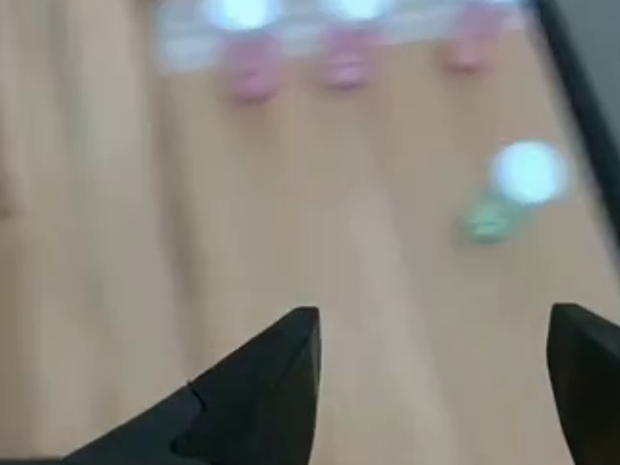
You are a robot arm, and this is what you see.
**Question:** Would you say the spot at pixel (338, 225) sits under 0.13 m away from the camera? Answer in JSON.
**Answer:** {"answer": false}

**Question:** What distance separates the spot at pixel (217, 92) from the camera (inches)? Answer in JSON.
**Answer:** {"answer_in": 12.2}

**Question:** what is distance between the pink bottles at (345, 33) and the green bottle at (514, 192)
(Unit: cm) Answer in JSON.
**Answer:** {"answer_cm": 10.0}

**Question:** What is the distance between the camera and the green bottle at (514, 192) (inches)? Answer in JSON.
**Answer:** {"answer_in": 9.2}

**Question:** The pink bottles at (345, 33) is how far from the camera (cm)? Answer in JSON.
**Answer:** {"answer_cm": 26.7}

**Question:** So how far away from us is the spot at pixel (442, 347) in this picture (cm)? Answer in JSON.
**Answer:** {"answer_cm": 27.6}

